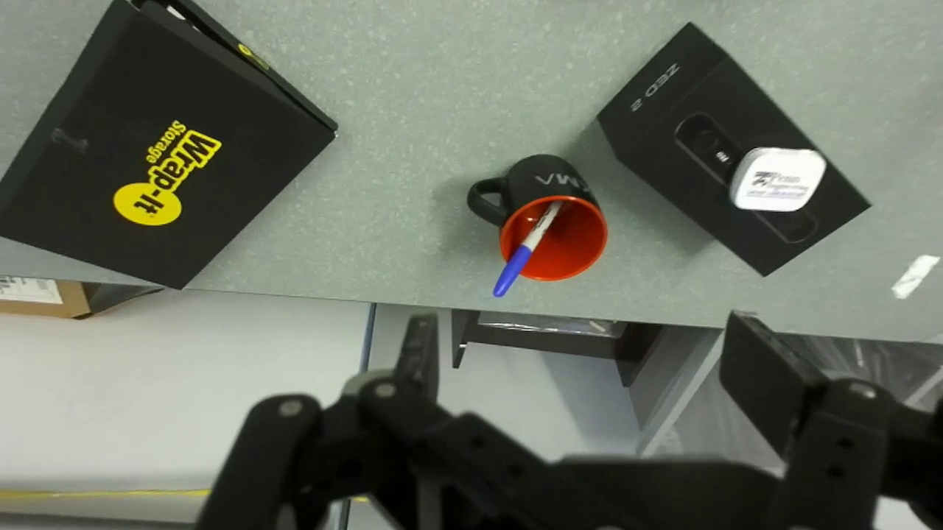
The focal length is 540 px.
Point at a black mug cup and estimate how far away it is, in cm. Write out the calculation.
Pixel: (541, 181)
Endpoints: (510, 170), (579, 272)
Apparent size = sqrt((579 - 510)^2 + (272 - 170)^2) = 123 px
Real size: about 10.8 cm
Distance = focal length * real size / apparent size = 540 * 10.8 / 123 = 47.4 cm
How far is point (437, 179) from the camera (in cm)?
50.3
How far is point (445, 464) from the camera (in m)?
0.088
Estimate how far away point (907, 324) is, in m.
0.654
